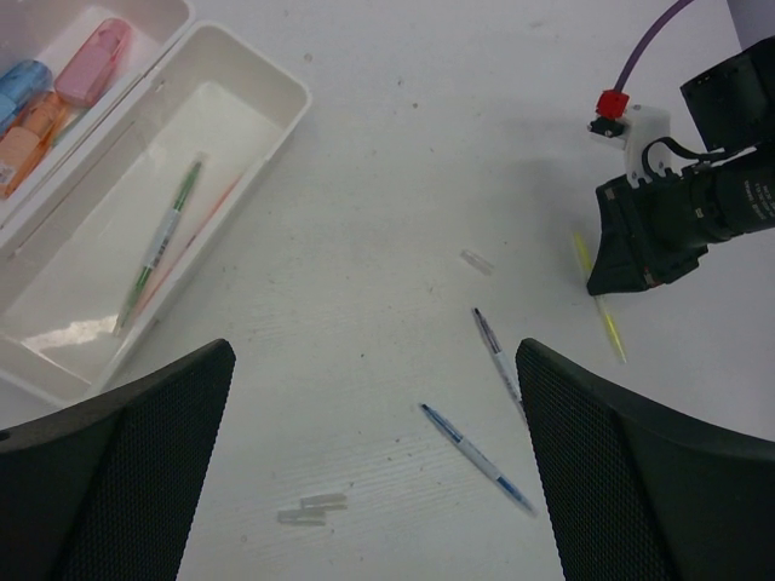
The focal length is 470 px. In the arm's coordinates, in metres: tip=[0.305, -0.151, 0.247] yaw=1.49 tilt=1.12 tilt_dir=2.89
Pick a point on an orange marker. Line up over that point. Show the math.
Orange marker: pixel (30, 133)
Where the gripper would land: (280, 398)
Error right in the image ≈ -0.185 m
Error up in the image ≈ 0.178 m
Image right, in the arm's axes = (cos(yaw), sin(yaw)) = (cos(1.49), sin(1.49)) = (0.081, 0.997)
Image up, in the arm's axes = (-sin(yaw), cos(yaw)) = (-0.997, 0.081)
Move = error right · image right + error up · image up = -0.185 · (0.081, 0.997) + 0.178 · (-0.997, 0.081) = (-0.192, -0.170) m
New position = tip + move = (0.305, -0.151) + (-0.192, -0.170) = (0.113, -0.321) m
Distance to move = √((-0.192)² + (-0.170)²) = 0.256 m
Lined up to begin with (within 0.02 m)? 0.256 ≥ 0.02, so no
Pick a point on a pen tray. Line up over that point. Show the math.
Pen tray: pixel (285, 90)
Where the gripper would land: (280, 398)
Error right in the image ≈ -0.016 m
Error up in the image ≈ 0.232 m
Image right, in the arm's axes = (cos(yaw), sin(yaw)) = (cos(1.49), sin(1.49)) = (0.081, 0.997)
Image up, in the arm's axes = (-sin(yaw), cos(yaw)) = (-0.997, 0.081)
Move = error right · image right + error up · image up = -0.016 · (0.081, 0.997) + 0.232 · (-0.997, 0.081) = (-0.233, 0.003) m
New position = tip + move = (0.305, -0.151) + (-0.233, 0.003) = (0.072, -0.148) m
Distance to move = √((-0.233)² + 0.003²) = 0.233 m
Lined up to begin with (within 0.02 m)? 0.233 ≥ 0.02, so no
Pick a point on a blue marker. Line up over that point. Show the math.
Blue marker: pixel (24, 85)
Where the gripper would land: (280, 398)
Error right in the image ≈ -0.193 m
Error up in the image ≈ 0.212 m
Image right, in the arm's axes = (cos(yaw), sin(yaw)) = (cos(1.49), sin(1.49)) = (0.081, 0.997)
Image up, in the arm's axes = (-sin(yaw), cos(yaw)) = (-0.997, 0.081)
Move = error right · image right + error up · image up = -0.193 · (0.081, 0.997) + 0.212 · (-0.997, 0.081) = (-0.227, -0.175) m
New position = tip + move = (0.305, -0.151) + (-0.227, -0.175) = (0.078, -0.326) m
Distance to move = √((-0.227)² + (-0.175)²) = 0.287 m
Lined up to begin with (within 0.02 m)? 0.287 ≥ 0.02, so no
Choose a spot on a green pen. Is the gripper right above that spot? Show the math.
Green pen: pixel (164, 236)
Where the gripper would land: (280, 398)
Error right in the image ≈ -0.094 m
Error up in the image ≈ 0.118 m
Image right, in the arm's axes = (cos(yaw), sin(yaw)) = (cos(1.49), sin(1.49)) = (0.081, 0.997)
Image up, in the arm's axes = (-sin(yaw), cos(yaw)) = (-0.997, 0.081)
Move = error right · image right + error up · image up = -0.094 · (0.081, 0.997) + 0.118 · (-0.997, 0.081) = (-0.125, -0.084) m
New position = tip + move = (0.305, -0.151) + (-0.125, -0.084) = (0.180, -0.235) m
Distance to move = √((-0.125)² + (-0.084)²) = 0.151 m
Lined up (within 0.02 m)? 0.151 ≥ 0.02, so no
